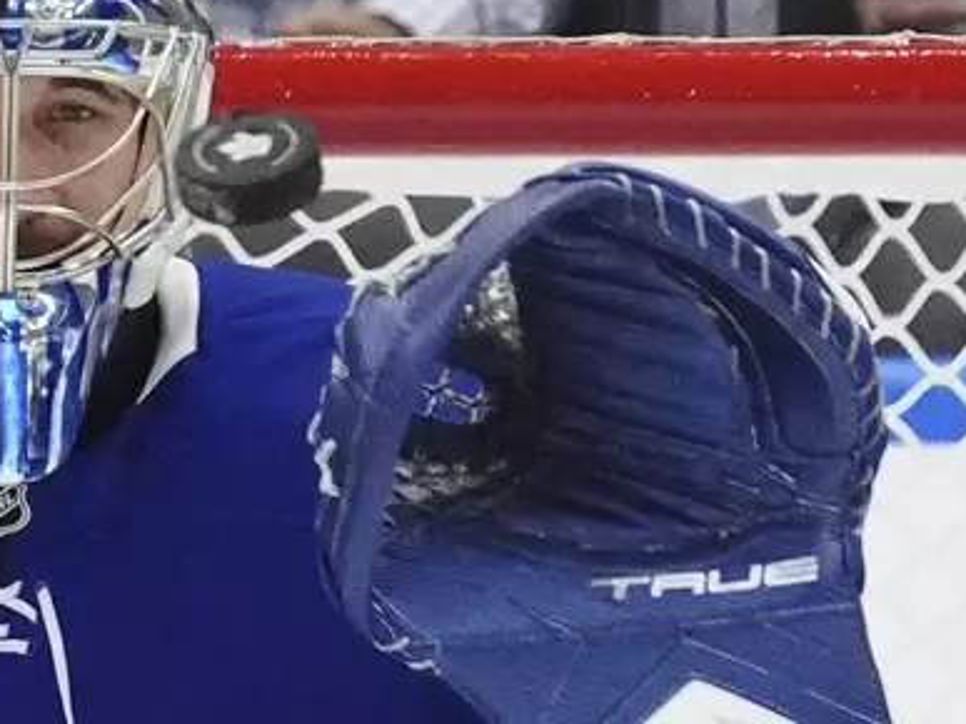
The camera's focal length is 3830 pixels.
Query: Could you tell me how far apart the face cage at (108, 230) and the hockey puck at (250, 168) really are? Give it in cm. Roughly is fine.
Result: ~20 cm.
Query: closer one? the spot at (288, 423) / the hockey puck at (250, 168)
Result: The hockey puck at (250, 168).
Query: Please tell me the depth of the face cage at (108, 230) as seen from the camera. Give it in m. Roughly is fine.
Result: ~2.10 m.
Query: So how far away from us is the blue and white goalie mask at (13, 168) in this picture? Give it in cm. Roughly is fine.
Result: ~204 cm.
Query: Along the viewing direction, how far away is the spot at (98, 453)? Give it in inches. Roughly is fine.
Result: ~86 in.
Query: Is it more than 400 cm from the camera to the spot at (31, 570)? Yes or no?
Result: No.
